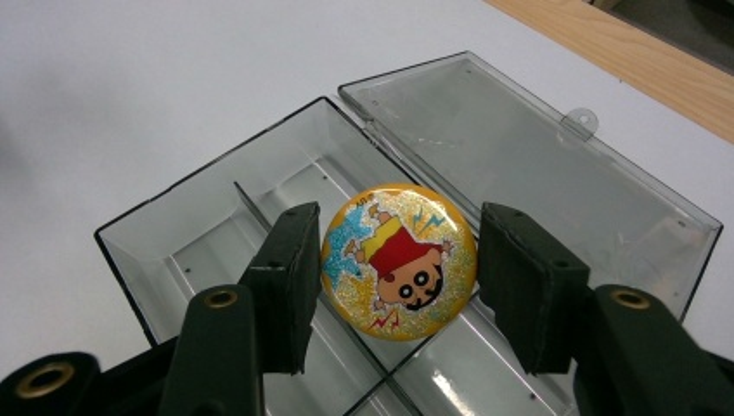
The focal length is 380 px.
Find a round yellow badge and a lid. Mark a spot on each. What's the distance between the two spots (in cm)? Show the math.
Round yellow badge: pixel (399, 260), depth ≈ 8.9 cm
Lid: pixel (539, 165), depth ≈ 21.8 cm
Gap across the image ≈ 10.1 cm
Depth gap = 21.8 - 8.9 = 12.9 cm
Total distance = √(gap across the image² + depth gap²) = √(10.1² + 12.9²) = 16.4 cm
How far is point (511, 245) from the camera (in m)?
0.08
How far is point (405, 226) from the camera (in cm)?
9.1
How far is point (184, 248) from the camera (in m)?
0.20
